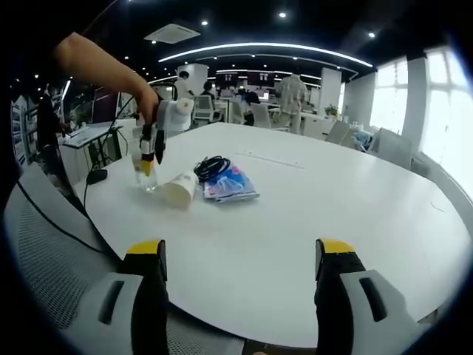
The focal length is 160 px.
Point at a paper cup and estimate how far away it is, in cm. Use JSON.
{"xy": [179, 188], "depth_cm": 32.0}
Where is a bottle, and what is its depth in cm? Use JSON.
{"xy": [146, 179], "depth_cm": 36.3}
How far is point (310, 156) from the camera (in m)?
0.695
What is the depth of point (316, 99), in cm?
492.3
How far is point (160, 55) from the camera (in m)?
3.690
